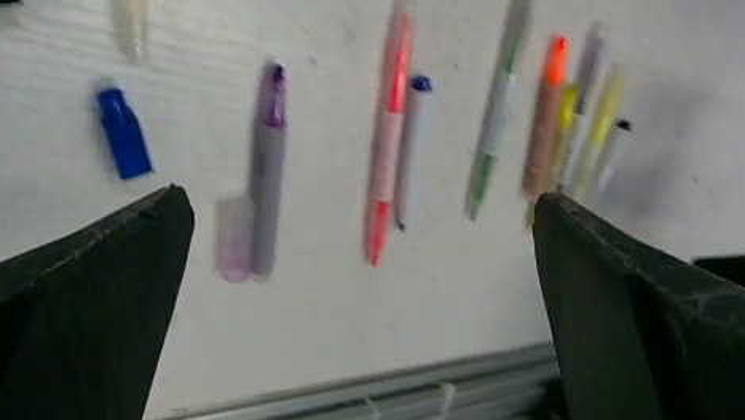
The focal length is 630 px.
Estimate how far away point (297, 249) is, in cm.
31.0
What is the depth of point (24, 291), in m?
0.085
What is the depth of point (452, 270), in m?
0.389
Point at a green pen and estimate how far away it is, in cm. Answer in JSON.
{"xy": [500, 96], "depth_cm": 33.4}
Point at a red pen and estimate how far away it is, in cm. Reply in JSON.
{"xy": [391, 128], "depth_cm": 29.9}
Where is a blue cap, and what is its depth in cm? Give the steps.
Pixel: (126, 133)
Edges: (108, 87), (137, 175)
Size in pixels = √((137 - 108)² + (175 - 87)²) = 93 px
Physical size ≈ 3.4 cm
Distance = focal length · physical size / size in pixels = 630 · 3.4 / 93 = 23.0 cm
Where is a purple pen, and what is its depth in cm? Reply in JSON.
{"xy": [267, 168], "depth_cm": 27.0}
